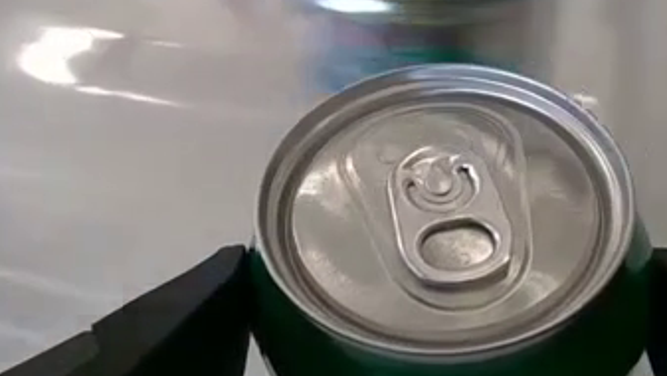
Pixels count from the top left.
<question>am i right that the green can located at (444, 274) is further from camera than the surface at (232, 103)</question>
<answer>No.</answer>
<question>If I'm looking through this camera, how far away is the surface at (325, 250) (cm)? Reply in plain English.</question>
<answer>The distance between the lens and the surface at (325, 250) is 9 centimeters.</answer>
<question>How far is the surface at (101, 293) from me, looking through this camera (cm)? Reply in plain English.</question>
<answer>The distance between the lens and the surface at (101, 293) is 24 centimeters.</answer>
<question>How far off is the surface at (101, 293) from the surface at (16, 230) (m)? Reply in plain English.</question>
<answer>The surface at (16, 230) and the surface at (101, 293) are 0.05 meters apart.</answer>
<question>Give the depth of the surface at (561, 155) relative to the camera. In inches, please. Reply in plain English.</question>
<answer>The camera sees the surface at (561, 155) at a depth of 4 inches.</answer>
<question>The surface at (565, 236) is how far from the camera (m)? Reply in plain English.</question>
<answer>Measured from the camera, the surface at (565, 236) is 0.08 meters away.</answer>
